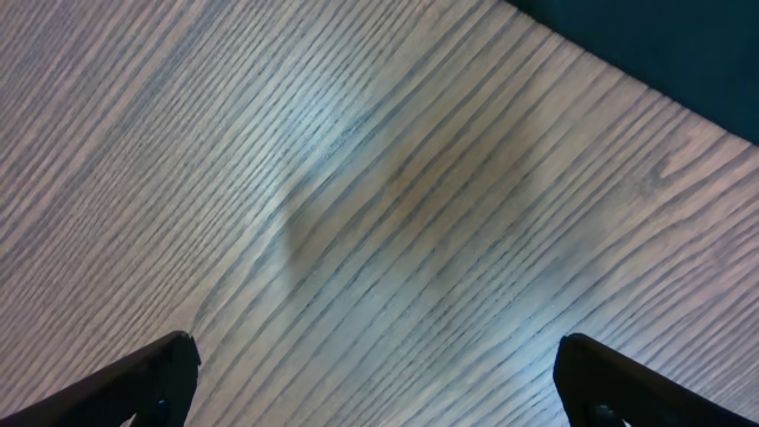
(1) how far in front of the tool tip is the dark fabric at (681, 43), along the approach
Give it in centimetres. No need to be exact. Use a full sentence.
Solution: Looking down the gripper's axis, the fingertips are behind the dark fabric at (681, 43) by 11 cm.
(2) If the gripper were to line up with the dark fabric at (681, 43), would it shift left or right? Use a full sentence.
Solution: Relative to my fingers, the dark fabric at (681, 43) is on my right.
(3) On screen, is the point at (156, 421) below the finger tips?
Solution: Yes.
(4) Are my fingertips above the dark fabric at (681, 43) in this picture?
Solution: No.
